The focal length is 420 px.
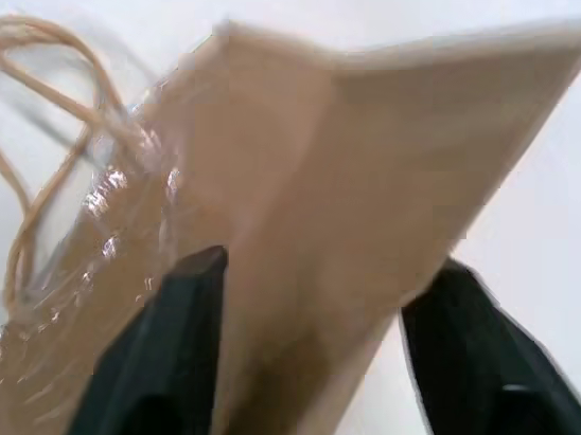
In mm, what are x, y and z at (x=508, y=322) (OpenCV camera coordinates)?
(36, 17, 67)

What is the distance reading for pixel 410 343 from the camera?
0.084m

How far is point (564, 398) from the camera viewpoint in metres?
0.062

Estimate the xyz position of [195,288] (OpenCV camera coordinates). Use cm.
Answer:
(-1.6, 1.2, 7.2)

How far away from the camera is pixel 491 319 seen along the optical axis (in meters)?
0.067

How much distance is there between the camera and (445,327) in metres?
0.070

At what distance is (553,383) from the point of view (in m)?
0.063

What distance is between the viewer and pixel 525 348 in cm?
6.5

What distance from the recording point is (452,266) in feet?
0.257

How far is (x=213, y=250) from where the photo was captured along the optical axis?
9.1 cm

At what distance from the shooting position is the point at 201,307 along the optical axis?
2.79 inches
